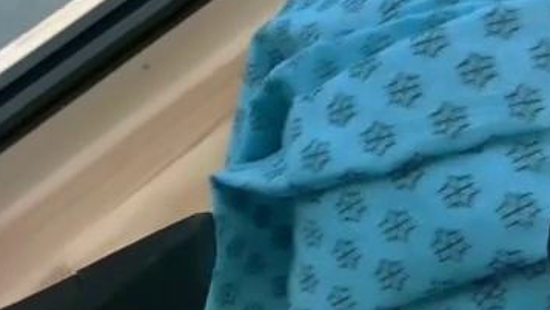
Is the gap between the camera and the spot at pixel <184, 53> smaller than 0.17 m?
nope
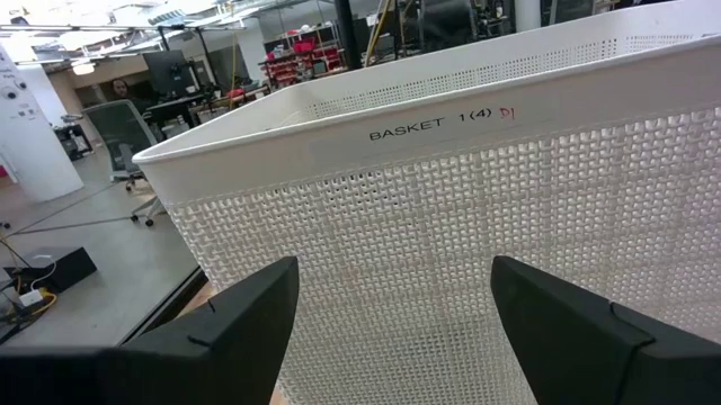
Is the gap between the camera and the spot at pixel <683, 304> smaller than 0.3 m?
yep
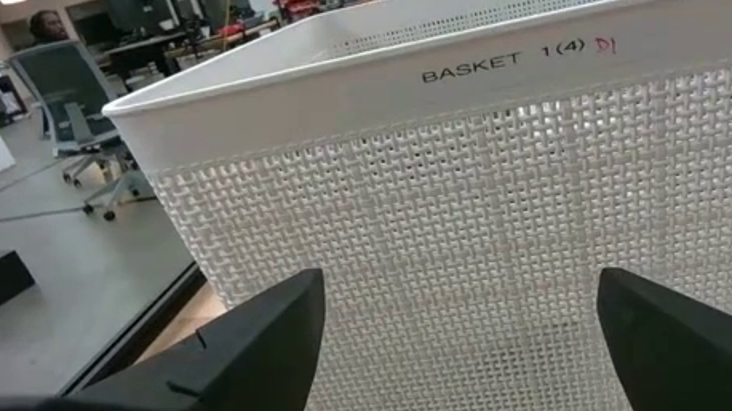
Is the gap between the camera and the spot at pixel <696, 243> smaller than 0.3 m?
yep
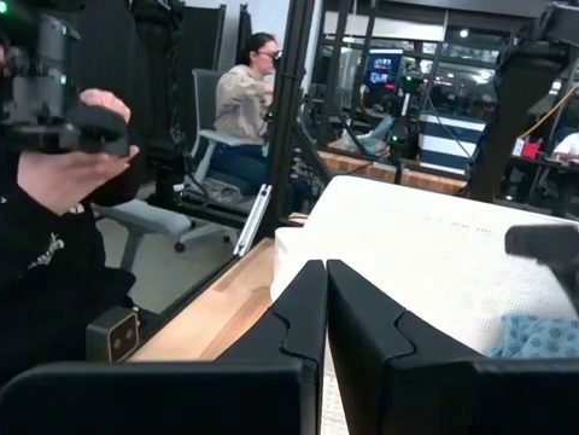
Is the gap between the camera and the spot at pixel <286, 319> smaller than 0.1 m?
yep
